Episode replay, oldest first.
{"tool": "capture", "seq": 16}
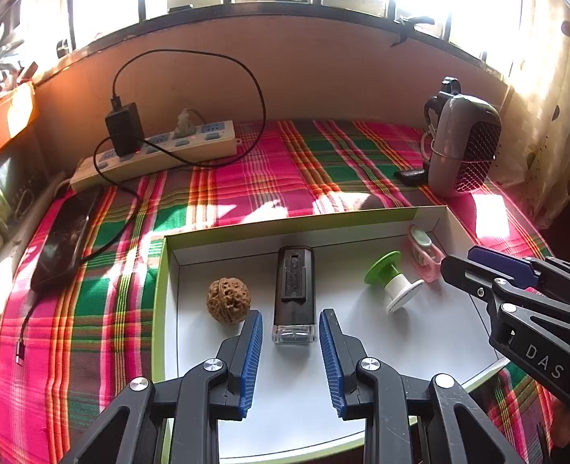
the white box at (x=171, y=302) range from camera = 5.9 in
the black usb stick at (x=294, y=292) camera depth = 5.8 in
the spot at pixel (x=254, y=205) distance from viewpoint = 9.5 in
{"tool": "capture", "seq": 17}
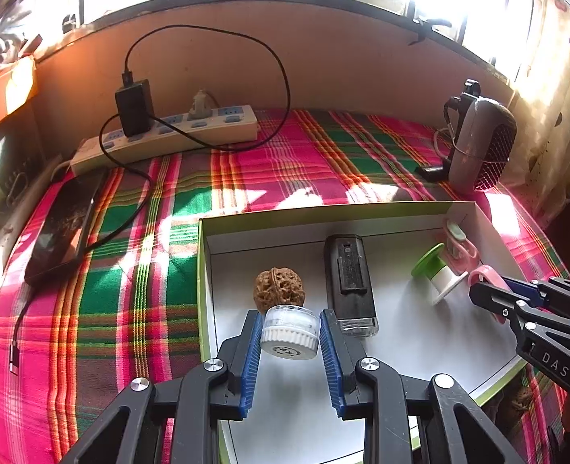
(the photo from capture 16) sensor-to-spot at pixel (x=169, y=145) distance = 11.6 in
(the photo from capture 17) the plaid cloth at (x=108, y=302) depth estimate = 5.4 in
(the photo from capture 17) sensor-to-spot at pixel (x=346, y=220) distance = 6.7 in
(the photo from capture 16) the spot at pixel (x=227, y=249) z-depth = 7.1 in
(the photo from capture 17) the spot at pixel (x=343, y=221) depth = 6.7 in
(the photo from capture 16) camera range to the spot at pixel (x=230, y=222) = 8.7 in
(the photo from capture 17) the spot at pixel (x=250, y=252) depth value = 6.7 in
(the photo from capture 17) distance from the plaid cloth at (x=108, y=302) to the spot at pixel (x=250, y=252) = 4.4 in
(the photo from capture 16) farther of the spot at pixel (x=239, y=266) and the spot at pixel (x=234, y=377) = the spot at pixel (x=239, y=266)
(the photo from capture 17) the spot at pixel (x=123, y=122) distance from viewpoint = 9.4 in
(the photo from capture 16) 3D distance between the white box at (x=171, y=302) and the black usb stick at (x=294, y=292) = 3.3 in
